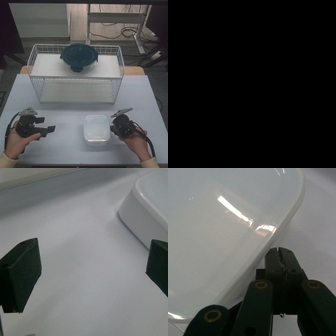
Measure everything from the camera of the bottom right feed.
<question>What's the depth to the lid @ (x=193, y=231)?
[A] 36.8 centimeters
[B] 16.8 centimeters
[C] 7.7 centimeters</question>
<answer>B</answer>
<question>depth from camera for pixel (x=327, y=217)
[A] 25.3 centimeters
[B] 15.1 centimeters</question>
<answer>B</answer>
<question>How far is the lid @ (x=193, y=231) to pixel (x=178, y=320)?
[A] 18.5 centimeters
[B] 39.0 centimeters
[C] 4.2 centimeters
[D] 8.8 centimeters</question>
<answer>D</answer>
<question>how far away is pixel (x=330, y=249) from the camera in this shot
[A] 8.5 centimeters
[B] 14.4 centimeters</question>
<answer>B</answer>
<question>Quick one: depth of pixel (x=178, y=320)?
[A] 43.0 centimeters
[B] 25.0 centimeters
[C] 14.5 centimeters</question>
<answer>C</answer>
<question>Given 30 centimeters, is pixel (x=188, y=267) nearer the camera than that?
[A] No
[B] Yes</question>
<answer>B</answer>
